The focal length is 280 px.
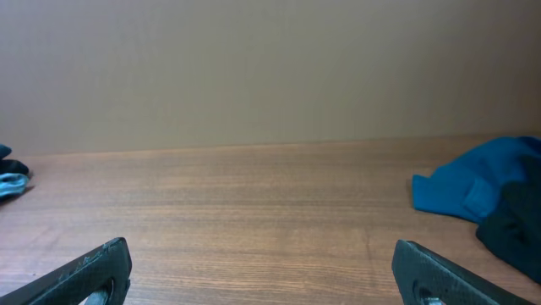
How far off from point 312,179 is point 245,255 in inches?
7.70

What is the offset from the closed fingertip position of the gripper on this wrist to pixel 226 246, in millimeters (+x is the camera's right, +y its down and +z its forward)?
(-54, 89, 262)

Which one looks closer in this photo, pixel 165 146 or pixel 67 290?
pixel 67 290

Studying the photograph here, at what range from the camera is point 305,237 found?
35.7 centimetres

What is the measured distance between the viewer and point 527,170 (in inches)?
15.75

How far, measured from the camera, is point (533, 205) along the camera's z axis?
12.82 inches

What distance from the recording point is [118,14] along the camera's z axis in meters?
0.534

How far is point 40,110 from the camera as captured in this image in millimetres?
656

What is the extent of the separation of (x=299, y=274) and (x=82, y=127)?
2.103ft

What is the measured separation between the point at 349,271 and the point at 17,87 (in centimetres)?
80.2

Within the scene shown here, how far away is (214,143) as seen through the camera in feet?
2.139

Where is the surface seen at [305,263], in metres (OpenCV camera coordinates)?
(0.044, 0.130, 0.319)

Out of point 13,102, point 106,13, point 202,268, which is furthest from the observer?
point 13,102

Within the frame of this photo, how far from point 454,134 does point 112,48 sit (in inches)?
29.30

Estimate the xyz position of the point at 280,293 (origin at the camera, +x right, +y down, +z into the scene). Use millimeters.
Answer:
(13, 149, 288)

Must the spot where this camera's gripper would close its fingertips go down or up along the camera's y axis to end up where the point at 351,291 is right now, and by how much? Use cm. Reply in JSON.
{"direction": "down", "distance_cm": 10.9}

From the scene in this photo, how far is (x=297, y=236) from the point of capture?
0.360 m

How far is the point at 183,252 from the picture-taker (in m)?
0.353

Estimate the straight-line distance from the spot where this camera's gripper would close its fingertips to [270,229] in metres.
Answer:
0.293

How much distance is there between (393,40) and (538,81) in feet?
0.953

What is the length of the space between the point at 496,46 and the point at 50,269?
2.595ft

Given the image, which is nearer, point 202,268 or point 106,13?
point 202,268

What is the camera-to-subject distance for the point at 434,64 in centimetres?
52.1

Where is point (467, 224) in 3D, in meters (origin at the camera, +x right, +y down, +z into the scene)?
(0.256, 0.094, 0.348)

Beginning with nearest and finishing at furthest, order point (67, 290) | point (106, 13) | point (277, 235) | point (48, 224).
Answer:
point (67, 290) < point (277, 235) < point (48, 224) < point (106, 13)

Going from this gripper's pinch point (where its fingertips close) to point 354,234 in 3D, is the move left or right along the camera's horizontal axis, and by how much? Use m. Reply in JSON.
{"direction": "right", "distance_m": 0.112}

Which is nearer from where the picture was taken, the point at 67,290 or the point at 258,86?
the point at 67,290
